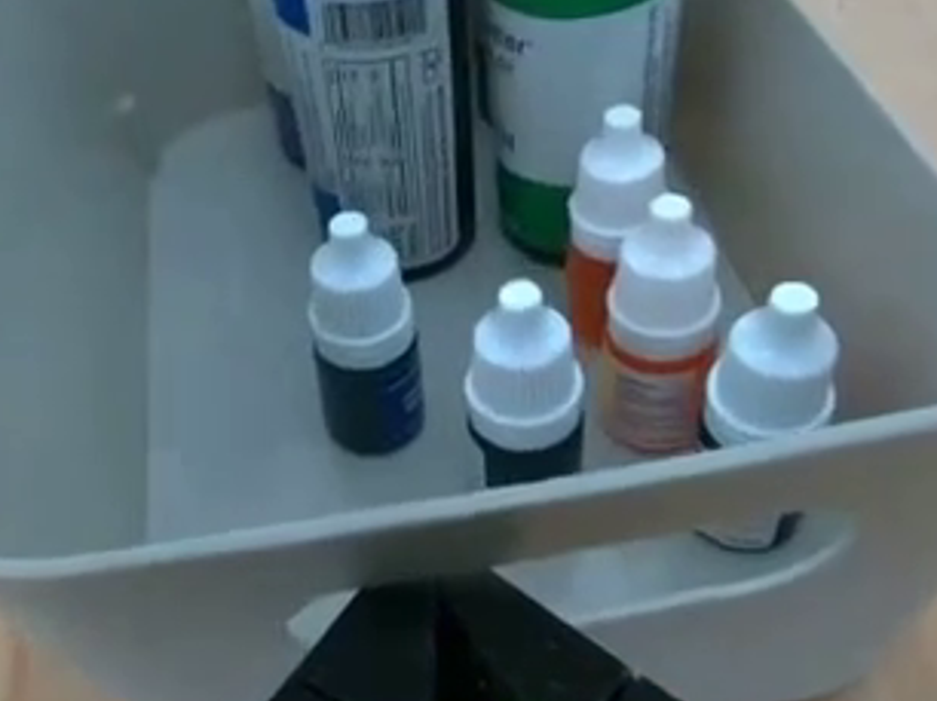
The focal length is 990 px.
Which way, right or left in the camera view, would the small white-capped dropper bottle near 773,381 need to slide to close the horizontal gap with the small food coloring bottle near 365,353?
A: left B: right
A
A sideways reach starts at the small white-capped dropper bottle near 773,381 and ends at the small food coloring bottle near 365,353. Which image direction is that, right or left?
A: right B: left
B
